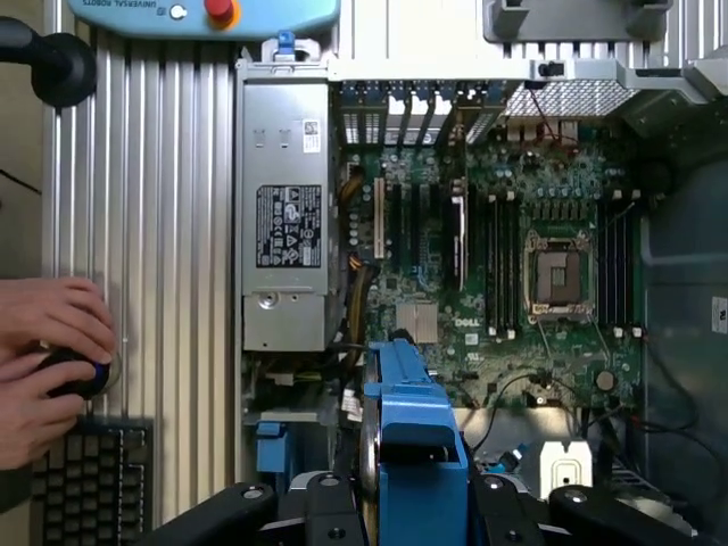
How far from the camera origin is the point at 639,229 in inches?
19.22

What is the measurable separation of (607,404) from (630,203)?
0.727ft

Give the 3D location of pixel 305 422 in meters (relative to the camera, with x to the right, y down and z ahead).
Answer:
(-0.047, 0.119, 0.367)

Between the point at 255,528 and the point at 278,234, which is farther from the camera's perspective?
the point at 278,234

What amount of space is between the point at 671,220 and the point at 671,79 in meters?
0.147

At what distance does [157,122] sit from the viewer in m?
0.520

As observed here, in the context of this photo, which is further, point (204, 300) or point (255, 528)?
point (204, 300)

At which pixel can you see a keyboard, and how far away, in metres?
(96, 479), 0.482 metres

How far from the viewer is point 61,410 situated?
43.1 centimetres

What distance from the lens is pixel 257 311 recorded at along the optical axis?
348mm

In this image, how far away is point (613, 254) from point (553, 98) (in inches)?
7.65

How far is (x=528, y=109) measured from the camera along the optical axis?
433 millimetres

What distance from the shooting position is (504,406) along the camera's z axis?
48.9cm

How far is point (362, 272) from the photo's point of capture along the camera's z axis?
1.361 feet

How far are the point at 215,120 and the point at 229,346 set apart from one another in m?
0.265

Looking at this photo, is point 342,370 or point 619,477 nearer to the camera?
point 342,370

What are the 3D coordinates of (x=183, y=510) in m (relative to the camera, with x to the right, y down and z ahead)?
(-0.207, 0.268, 0.512)

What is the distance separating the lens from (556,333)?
19.29 inches
